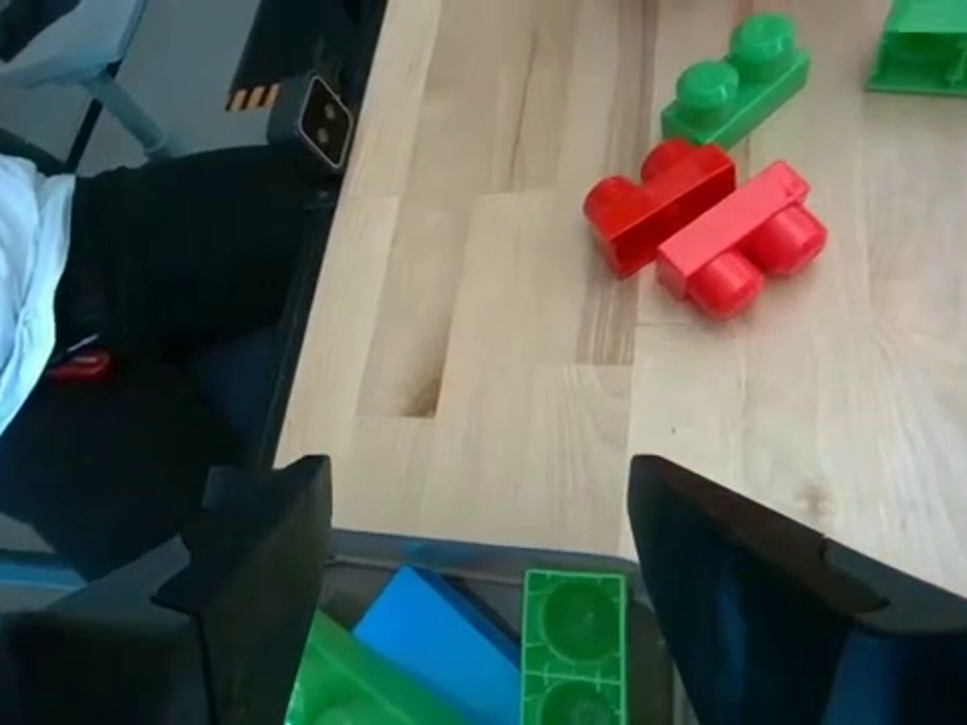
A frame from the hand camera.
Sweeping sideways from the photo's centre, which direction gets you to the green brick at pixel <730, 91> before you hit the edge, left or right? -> right
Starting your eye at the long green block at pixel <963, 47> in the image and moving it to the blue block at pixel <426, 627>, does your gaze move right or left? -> left
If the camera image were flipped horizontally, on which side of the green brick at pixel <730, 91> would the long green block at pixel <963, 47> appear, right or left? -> left
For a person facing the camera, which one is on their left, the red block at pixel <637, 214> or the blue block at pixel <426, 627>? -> the red block
